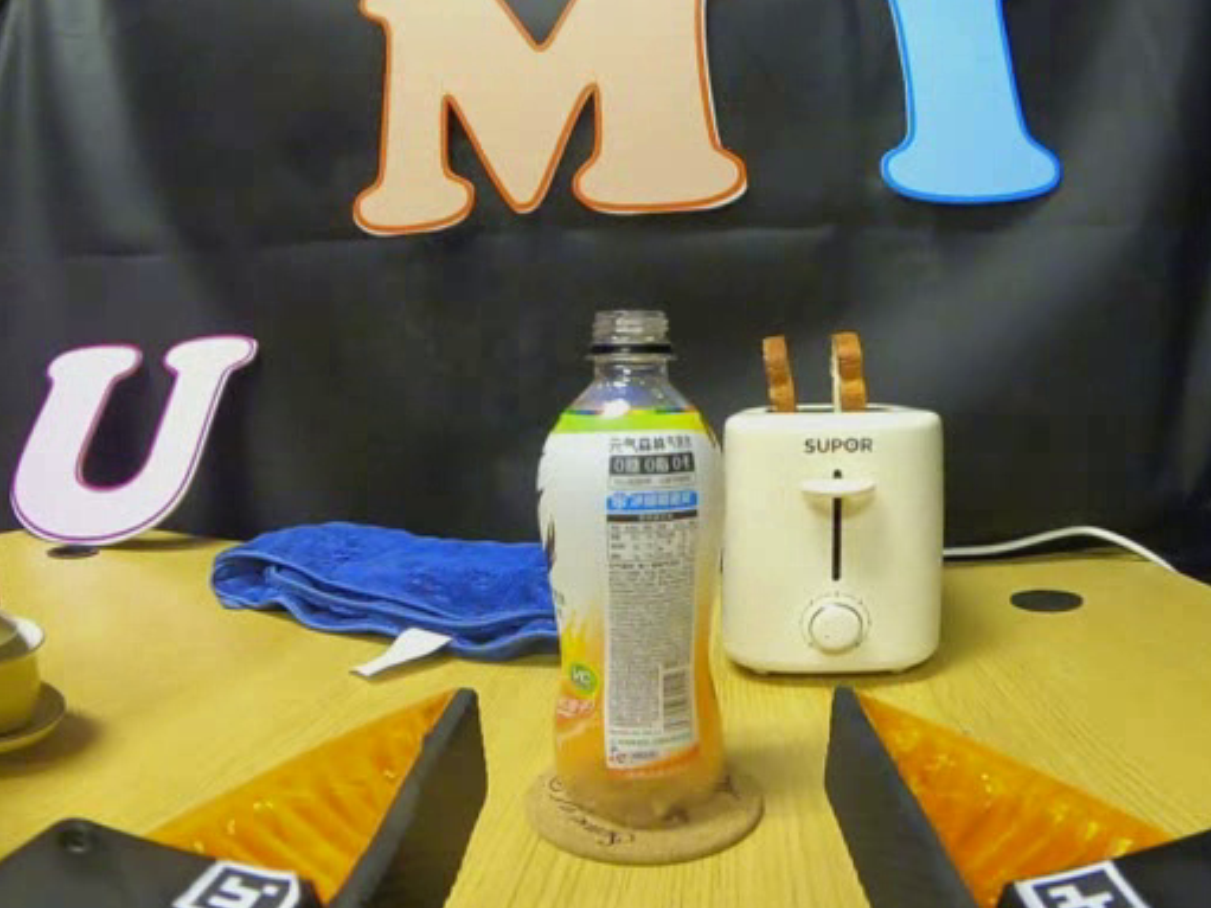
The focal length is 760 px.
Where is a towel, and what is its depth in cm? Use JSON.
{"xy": [370, 579], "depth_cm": 53.0}
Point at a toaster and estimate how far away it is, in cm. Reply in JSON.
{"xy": [833, 472], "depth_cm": 40.6}
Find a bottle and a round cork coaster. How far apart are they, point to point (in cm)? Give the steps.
Bottle: pixel (633, 461), depth ~ 24.4 cm
Round cork coaster: pixel (728, 811), depth ~ 26.5 cm
Difference in the image plane ~ 17.4 cm
Depth difference = 26.5 - 24.4 = 2.1 cm
Total distance = sqrt(difference in the image plane**2 + depth difference**2) = sqrt(17.4**2 + 2.1**2) = 17.5 cm
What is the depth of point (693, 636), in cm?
25.9
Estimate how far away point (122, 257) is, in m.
0.803
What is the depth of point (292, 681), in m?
0.393
